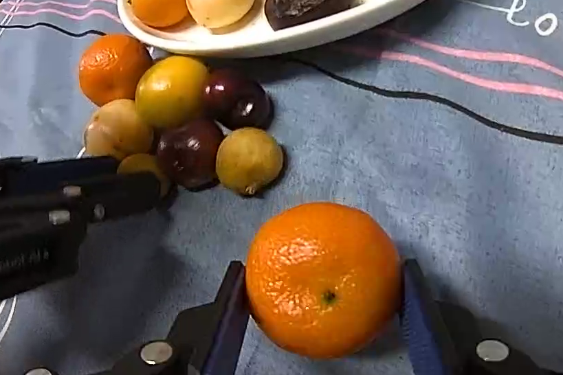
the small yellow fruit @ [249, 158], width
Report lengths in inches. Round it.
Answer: 1 inch
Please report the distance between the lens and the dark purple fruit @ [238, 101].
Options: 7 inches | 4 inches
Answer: 7 inches
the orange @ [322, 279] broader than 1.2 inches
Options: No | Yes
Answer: Yes
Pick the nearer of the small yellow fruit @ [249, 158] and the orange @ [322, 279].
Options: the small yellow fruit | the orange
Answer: the orange
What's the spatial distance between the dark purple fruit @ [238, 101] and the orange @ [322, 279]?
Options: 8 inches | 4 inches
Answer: 4 inches
